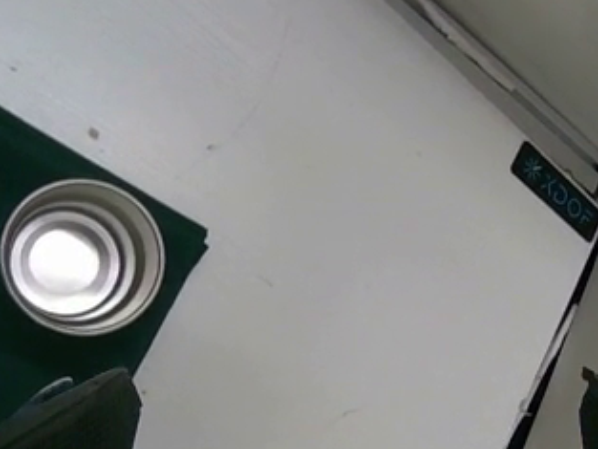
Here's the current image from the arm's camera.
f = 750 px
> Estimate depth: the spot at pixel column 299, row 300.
roughly 52.9 centimetres
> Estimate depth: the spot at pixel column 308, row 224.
roughly 53.9 centimetres
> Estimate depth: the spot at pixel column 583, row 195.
roughly 65.5 centimetres
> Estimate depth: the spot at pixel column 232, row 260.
roughly 51.2 centimetres
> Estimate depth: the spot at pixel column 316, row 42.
roughly 56.0 centimetres
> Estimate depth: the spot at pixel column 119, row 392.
roughly 14.3 centimetres
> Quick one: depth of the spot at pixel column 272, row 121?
roughly 53.8 centimetres
